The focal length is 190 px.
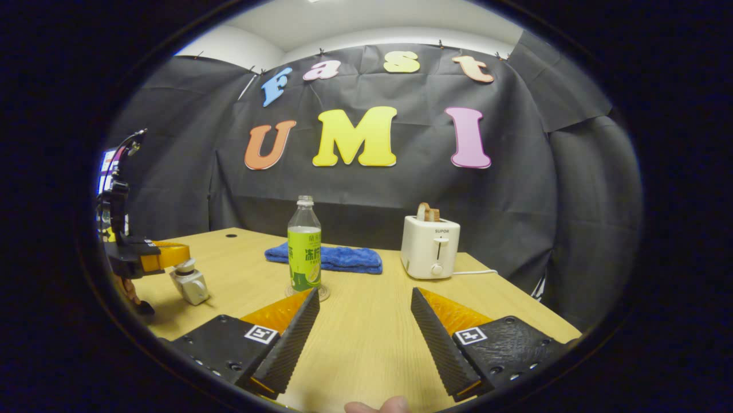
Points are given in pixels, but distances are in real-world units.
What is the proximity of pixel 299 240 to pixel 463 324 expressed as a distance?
271mm

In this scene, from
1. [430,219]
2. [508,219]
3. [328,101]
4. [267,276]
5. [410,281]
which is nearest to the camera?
[267,276]

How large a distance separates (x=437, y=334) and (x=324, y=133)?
85.5 cm

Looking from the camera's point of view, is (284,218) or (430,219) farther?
(284,218)

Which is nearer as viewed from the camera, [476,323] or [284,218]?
[476,323]

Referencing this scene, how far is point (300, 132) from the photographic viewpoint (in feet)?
2.548

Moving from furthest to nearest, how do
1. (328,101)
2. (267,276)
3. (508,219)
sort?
(328,101) → (508,219) → (267,276)

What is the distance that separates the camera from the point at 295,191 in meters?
0.755

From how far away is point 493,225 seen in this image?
1.855 ft

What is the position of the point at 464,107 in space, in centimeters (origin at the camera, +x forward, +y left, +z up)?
(57.6, -41.0, 49.7)

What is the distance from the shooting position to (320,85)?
0.779m

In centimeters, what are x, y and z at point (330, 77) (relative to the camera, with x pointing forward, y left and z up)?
(77.0, 21.1, 87.1)

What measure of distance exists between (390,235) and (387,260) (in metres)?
0.136

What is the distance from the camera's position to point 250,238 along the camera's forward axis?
672 millimetres

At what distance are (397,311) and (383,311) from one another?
24mm

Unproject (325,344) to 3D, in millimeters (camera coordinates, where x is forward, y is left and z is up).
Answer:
(178, 56, -202)

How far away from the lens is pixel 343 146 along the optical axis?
71.8 centimetres

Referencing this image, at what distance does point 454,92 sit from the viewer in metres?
0.592

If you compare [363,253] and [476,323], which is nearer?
[476,323]

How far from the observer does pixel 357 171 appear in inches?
27.56

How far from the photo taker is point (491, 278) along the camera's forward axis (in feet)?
1.244

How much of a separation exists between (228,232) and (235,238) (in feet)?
0.532

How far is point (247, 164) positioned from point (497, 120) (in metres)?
1.272
